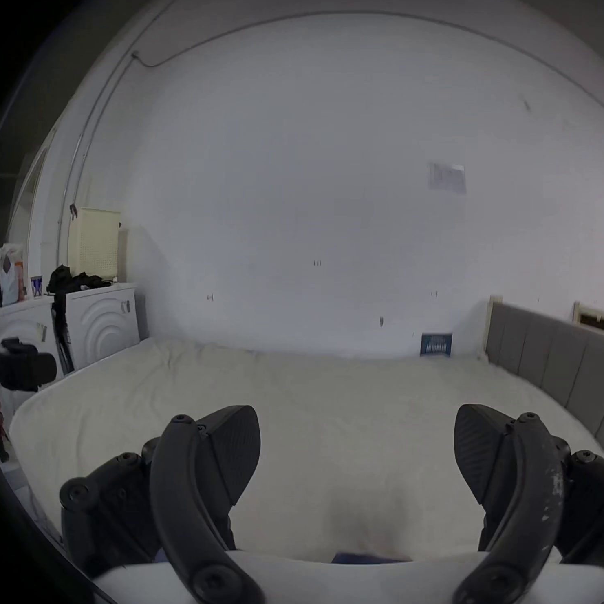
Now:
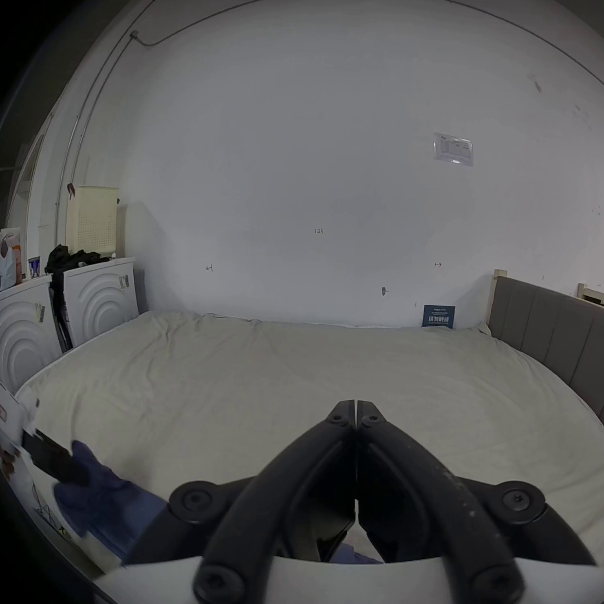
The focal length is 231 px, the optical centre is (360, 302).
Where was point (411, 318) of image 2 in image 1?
[409, 347]
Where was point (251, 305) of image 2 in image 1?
[251, 334]
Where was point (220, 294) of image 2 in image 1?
[220, 323]
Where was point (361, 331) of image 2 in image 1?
[360, 361]
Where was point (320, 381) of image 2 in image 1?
[321, 413]
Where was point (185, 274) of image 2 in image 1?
[186, 302]
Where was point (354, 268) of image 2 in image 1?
[352, 299]
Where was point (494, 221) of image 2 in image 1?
[489, 247]
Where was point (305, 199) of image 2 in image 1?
[303, 232]
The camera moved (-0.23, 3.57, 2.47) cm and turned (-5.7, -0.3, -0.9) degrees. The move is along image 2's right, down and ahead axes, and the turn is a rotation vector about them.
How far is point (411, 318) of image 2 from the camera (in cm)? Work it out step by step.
Match in image 1: (409, 347)
Lens distortion: small
With the camera's turn undone = (409, 347) rotated by (5.7, 0.3, 0.9) degrees = (409, 324)
Disparity in y = 324 − 318 = 6 px, too small to triangulate
Depth ≈ 120.9 cm
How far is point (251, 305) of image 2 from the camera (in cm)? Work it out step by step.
Match in image 1: (251, 334)
Lens distortion: too large to triangulate
Depth ≈ 117.8 cm
